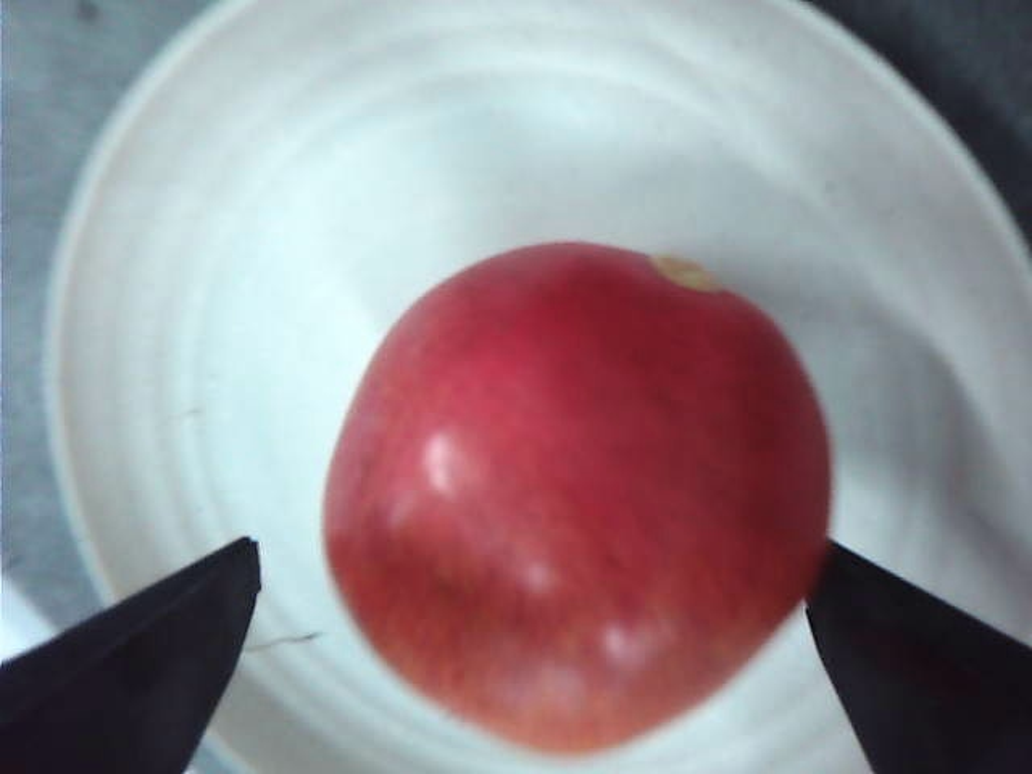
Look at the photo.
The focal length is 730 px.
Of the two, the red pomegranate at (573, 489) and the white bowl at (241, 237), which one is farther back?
the white bowl
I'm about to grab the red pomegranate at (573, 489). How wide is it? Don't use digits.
seven centimetres
